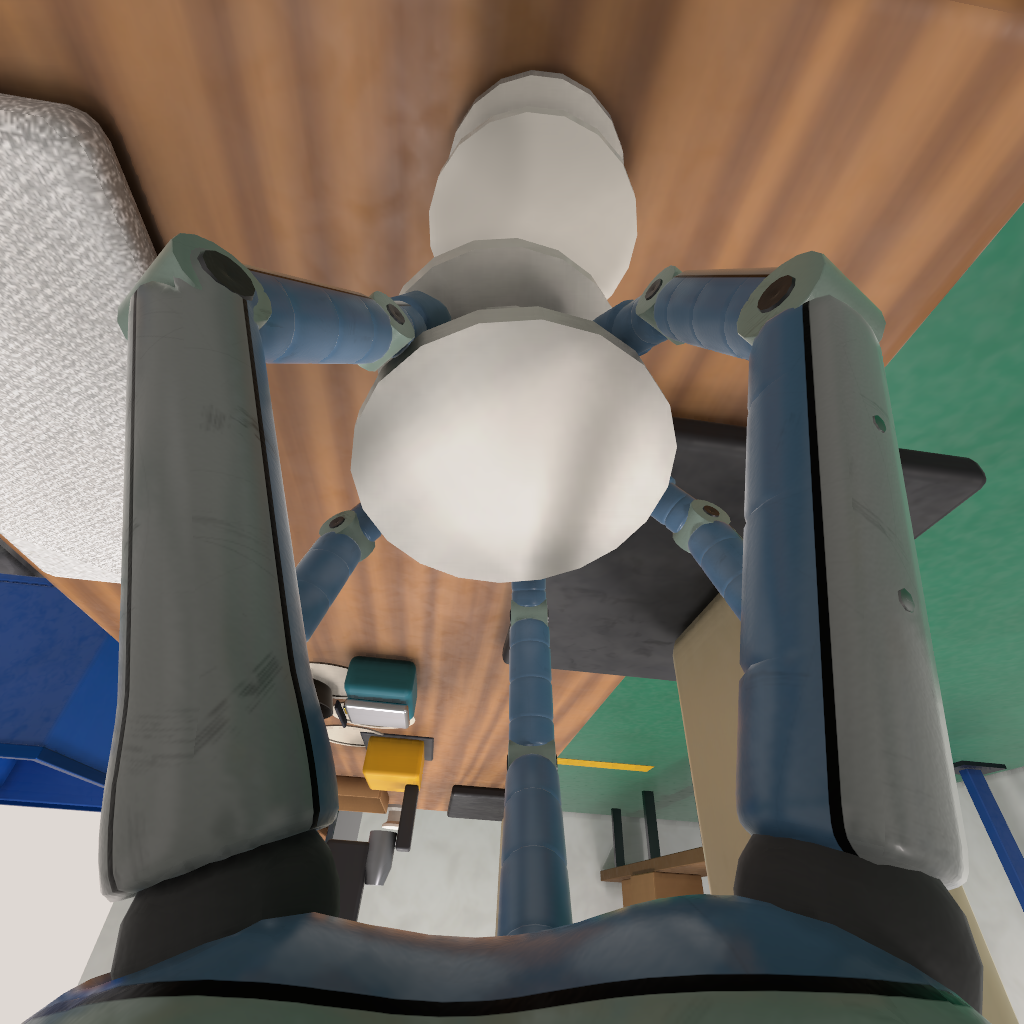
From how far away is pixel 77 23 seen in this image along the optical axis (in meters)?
0.222

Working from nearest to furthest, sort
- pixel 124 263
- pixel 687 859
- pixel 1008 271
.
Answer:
pixel 124 263 < pixel 1008 271 < pixel 687 859

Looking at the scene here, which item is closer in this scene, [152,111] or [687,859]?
[152,111]

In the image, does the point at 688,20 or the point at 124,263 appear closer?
the point at 688,20

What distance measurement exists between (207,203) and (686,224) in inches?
10.35

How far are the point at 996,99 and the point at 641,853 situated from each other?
7.436 m

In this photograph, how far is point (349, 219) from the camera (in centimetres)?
28.0

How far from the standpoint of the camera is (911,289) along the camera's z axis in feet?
0.967

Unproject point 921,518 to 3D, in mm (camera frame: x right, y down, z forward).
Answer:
(331, 5, 407)

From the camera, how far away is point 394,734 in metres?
1.091

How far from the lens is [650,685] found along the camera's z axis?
2862 millimetres

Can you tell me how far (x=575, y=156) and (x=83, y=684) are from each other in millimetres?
2067

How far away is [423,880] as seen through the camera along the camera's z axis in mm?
5674

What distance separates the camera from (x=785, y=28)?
0.212m

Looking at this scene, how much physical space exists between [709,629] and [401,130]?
46.0 cm

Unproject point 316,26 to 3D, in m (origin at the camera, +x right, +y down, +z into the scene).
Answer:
(-0.085, -0.211, 0.219)

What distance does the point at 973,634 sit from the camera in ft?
7.243

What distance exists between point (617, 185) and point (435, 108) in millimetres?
107

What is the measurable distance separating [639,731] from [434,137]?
12.607ft

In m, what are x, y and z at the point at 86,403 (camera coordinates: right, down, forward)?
(-0.295, -0.075, 0.349)

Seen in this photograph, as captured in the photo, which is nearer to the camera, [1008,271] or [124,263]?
[124,263]

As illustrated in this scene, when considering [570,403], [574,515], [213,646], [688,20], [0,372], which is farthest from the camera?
[0,372]

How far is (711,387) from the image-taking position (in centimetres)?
35.5
